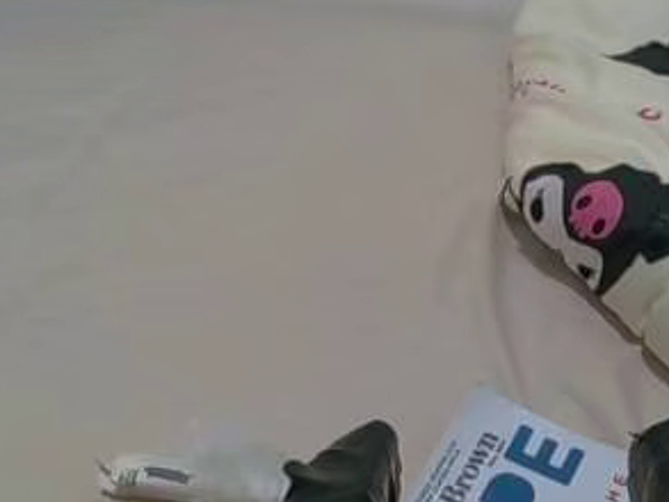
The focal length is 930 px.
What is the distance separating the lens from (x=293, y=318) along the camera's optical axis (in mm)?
672

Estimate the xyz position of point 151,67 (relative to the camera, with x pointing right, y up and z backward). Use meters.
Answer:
(-0.185, 0.187, -1.002)

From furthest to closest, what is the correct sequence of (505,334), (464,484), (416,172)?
(416,172) > (505,334) > (464,484)

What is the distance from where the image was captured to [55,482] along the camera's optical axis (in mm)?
562

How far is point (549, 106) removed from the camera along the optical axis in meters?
0.82

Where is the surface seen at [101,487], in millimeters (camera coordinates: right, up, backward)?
(-138, -141, -557)

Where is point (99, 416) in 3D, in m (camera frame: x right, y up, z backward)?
(-0.149, -0.107, -0.603)

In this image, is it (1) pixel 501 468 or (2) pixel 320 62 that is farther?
(2) pixel 320 62

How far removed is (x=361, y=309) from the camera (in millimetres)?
678

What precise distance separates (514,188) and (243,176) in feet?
0.81

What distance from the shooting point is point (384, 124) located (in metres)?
0.90

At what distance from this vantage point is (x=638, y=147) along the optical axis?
72.9 centimetres

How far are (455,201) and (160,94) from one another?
0.34 m

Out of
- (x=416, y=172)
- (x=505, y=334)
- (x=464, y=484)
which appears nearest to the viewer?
(x=464, y=484)

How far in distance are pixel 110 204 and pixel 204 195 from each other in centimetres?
7.8

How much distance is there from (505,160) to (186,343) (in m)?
0.32

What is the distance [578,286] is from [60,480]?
0.38 m

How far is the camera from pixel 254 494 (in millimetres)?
530

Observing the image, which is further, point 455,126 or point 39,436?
point 455,126

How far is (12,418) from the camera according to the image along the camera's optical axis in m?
0.61

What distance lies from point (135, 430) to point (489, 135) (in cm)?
44.9

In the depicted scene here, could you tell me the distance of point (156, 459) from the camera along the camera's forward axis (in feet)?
1.84

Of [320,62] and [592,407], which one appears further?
[320,62]
